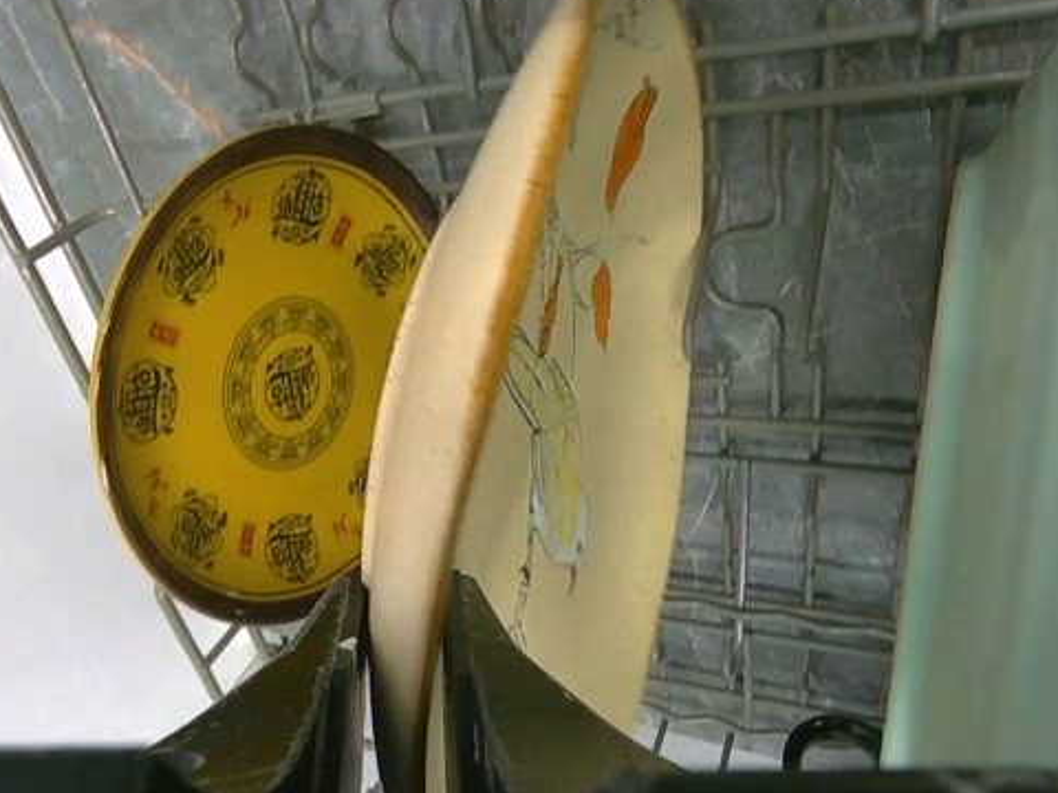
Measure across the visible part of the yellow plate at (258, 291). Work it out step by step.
Real span ≈ 13.9 cm
Edge pixels: (192, 603), (302, 127)
Apparent span = √((302 - 192)² + (603 - 127)²) = 489 px
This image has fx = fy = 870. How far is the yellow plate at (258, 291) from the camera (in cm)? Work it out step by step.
Depth = focal length × real span / apparent span = 870 × 13.9 / 489 = 24.7 cm
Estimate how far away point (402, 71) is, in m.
0.267
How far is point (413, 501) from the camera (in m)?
0.117
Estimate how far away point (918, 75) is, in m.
0.209
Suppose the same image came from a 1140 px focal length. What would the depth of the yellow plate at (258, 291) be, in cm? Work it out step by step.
Depth = focal length × real span / apparent span = 1140 × 13.9 / 489 = 32.4 cm
